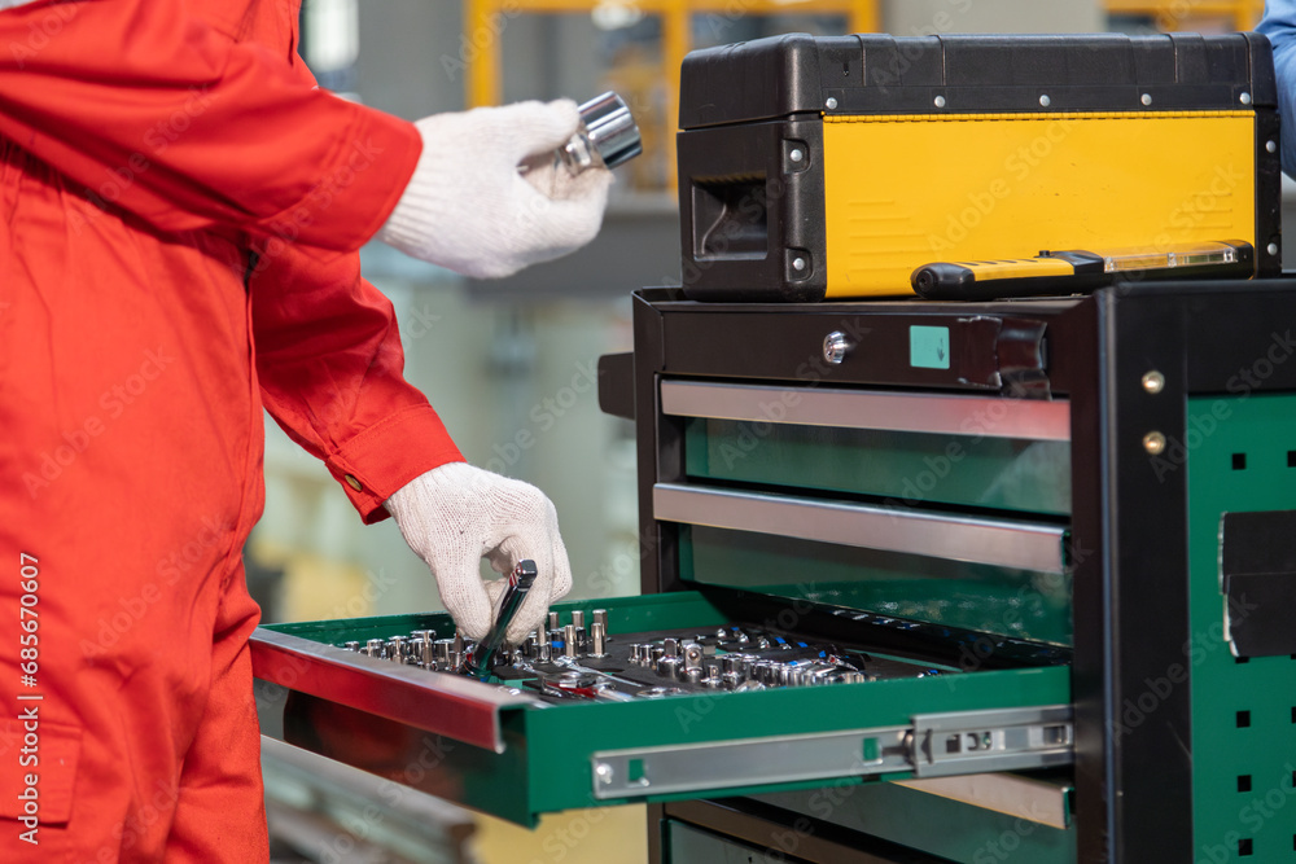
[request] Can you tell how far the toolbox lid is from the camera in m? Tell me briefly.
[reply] 1.87m.
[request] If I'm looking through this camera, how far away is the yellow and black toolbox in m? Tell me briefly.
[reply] 1.88m, roughly.
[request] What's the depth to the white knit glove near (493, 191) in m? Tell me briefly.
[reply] 1.66m or so.
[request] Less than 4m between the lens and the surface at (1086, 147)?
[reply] yes
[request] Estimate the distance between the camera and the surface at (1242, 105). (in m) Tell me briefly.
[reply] It's 1.92m away.
